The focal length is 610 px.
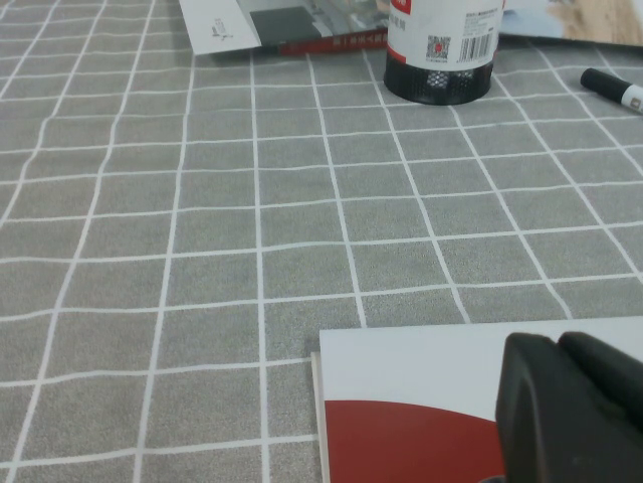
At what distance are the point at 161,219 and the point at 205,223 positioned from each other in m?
0.027

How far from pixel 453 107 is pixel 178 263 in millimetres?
244

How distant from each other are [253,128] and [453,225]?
0.552ft

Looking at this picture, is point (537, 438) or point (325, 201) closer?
point (537, 438)

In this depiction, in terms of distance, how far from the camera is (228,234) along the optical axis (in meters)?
0.346

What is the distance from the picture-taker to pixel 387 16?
531mm

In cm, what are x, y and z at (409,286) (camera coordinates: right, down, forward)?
(4.8, 1.9, 31.2)

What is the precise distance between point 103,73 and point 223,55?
0.330ft

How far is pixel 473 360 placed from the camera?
27.0 cm

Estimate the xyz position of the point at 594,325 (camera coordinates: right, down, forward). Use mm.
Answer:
(130, 35, 286)

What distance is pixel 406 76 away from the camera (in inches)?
17.97

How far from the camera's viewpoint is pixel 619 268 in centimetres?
31.9

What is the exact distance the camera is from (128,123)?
0.446 meters

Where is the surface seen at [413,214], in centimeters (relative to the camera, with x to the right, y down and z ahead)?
(5.8, -2.0, 35.7)

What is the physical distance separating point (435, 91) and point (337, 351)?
253 mm

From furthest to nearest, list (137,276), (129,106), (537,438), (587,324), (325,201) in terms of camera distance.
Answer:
1. (129,106)
2. (325,201)
3. (137,276)
4. (587,324)
5. (537,438)

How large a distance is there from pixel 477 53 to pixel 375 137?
9.9cm

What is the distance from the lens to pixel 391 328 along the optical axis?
284 millimetres

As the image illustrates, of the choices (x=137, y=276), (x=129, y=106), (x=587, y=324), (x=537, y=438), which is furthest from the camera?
(x=129, y=106)

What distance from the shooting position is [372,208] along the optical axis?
1.188 ft

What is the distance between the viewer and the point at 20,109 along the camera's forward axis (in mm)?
467

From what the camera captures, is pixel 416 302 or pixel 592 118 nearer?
pixel 416 302

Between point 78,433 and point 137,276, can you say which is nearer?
point 78,433
